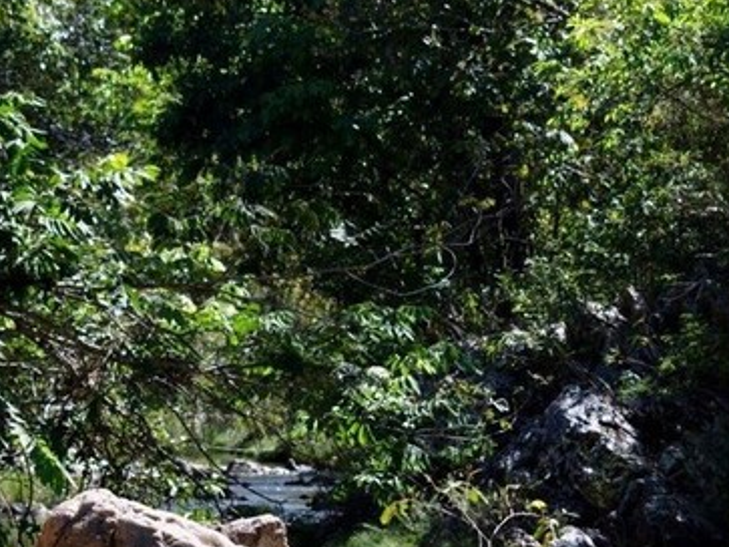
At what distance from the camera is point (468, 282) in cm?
1801

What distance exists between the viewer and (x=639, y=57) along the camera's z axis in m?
13.6

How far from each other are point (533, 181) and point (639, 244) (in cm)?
318

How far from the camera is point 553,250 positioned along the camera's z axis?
630 inches

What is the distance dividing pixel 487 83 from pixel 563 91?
10.5ft

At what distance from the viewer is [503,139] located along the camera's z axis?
18.0 m

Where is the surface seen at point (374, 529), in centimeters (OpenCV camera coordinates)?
(9, 237, 1620)

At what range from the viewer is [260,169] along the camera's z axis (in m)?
17.7

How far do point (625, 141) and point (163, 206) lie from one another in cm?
394

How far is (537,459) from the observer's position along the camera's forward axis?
16063mm

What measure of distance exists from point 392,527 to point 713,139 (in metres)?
4.79

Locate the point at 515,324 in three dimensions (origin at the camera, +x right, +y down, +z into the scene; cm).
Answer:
(145, 49, 1688)

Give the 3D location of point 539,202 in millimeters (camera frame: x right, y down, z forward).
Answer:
(1713, -700, 17165)

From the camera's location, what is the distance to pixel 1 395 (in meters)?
9.47

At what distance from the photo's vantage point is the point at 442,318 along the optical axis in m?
16.8

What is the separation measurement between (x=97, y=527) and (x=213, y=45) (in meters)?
11.4

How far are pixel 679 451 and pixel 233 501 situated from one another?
404cm

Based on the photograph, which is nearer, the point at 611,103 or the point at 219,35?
the point at 611,103

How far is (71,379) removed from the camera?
11143 mm

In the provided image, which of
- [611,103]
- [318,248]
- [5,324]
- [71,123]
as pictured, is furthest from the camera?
[71,123]

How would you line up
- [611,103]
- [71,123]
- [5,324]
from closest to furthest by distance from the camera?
[5,324] → [611,103] → [71,123]

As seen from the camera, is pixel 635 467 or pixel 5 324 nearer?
pixel 5 324
